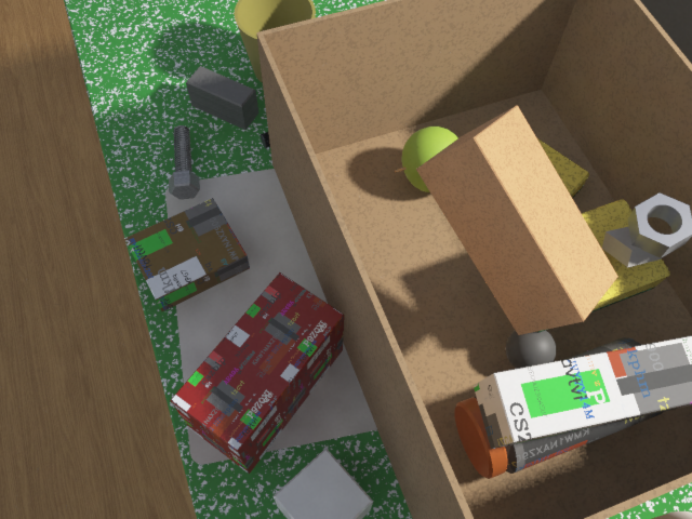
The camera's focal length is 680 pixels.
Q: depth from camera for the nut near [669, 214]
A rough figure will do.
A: 51 cm
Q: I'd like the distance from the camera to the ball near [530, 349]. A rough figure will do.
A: 54 cm
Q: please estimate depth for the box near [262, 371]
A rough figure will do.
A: 49 cm
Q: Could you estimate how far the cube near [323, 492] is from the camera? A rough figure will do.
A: 48 cm
